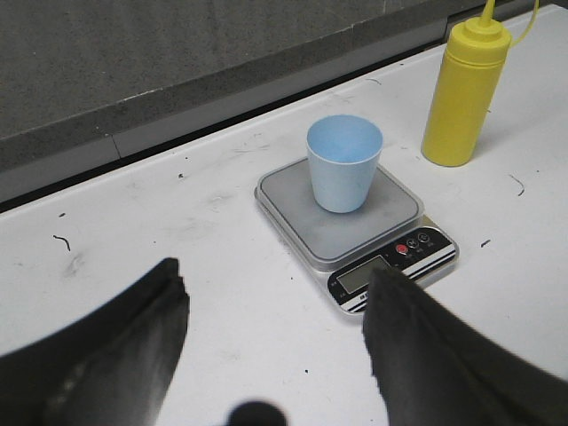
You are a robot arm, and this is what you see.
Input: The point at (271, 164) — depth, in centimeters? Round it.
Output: 58
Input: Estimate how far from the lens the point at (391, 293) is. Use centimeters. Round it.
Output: 10
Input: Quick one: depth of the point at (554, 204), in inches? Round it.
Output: 20
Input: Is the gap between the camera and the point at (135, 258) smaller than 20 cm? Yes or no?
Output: No.
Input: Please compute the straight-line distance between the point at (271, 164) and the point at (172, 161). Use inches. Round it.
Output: 5
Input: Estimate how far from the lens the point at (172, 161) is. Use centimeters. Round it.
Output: 59
